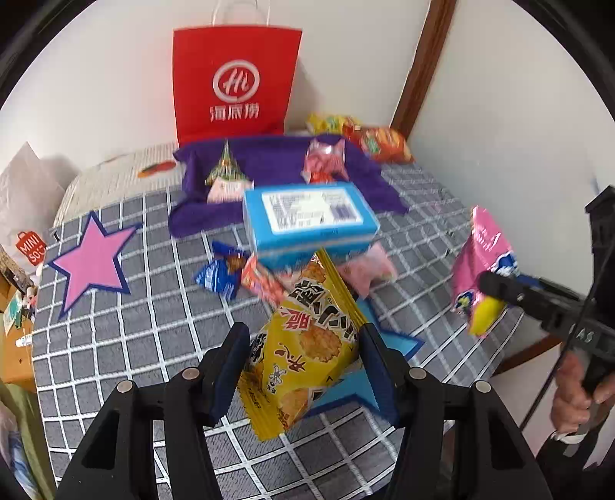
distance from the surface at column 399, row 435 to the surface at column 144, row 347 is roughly 28 centimetres
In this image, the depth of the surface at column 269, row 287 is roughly 25 centimetres.
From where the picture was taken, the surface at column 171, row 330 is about 21 centimetres away.
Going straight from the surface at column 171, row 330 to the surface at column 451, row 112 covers 86 centimetres.
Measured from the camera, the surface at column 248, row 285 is 25 centimetres away.
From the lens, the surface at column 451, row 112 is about 50 centimetres away.
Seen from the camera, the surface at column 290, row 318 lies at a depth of 10 centimetres.
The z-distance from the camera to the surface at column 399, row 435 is 18 centimetres.
